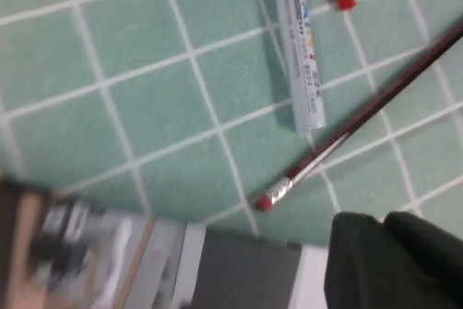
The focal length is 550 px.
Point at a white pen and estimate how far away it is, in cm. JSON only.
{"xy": [294, 29], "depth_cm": 28.3}
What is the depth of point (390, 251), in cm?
9.3
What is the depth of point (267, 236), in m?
0.277
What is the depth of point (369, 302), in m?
0.078
